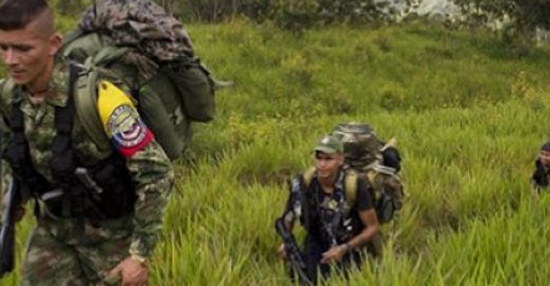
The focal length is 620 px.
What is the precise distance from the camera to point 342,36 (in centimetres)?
2054

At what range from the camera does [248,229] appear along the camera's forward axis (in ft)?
16.3

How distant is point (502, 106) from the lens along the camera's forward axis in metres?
13.8

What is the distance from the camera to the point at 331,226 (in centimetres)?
452

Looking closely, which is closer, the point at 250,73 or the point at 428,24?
the point at 250,73

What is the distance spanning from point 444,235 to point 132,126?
8.32 feet

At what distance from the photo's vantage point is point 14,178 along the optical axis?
3037 millimetres

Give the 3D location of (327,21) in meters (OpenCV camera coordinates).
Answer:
(2.32, -5.32, 27.03)

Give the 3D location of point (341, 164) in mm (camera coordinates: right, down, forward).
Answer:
(493, 160, 4596)

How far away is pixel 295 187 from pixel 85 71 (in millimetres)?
2237

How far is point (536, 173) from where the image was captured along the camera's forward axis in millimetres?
6686

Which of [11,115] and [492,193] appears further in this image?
[492,193]

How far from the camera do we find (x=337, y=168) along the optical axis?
14.9 ft

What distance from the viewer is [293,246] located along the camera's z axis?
444cm

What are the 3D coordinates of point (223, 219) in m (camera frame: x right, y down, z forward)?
(-0.42, 0.62, 5.19)

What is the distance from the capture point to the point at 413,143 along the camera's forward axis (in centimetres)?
929

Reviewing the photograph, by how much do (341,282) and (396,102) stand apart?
44.9 ft

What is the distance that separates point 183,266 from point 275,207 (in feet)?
7.11

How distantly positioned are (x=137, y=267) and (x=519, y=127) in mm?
10016

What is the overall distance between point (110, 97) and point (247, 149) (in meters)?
5.48

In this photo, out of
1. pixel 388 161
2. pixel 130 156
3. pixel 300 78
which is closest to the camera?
pixel 130 156

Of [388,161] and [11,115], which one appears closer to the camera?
[11,115]

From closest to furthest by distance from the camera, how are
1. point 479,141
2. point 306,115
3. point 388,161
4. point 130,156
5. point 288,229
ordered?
point 130,156, point 288,229, point 388,161, point 479,141, point 306,115
